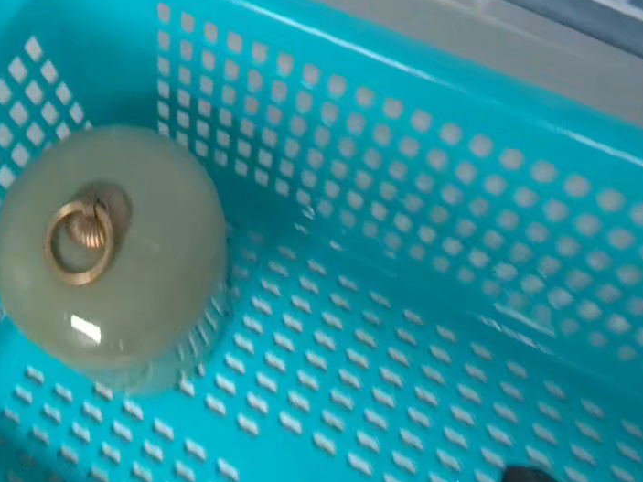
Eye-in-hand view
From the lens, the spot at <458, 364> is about 30.1 cm away.
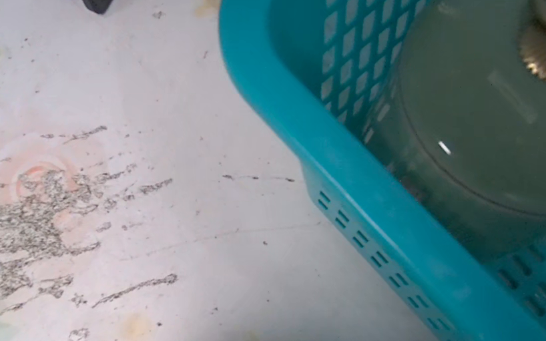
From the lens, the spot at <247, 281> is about 20.9 cm away.
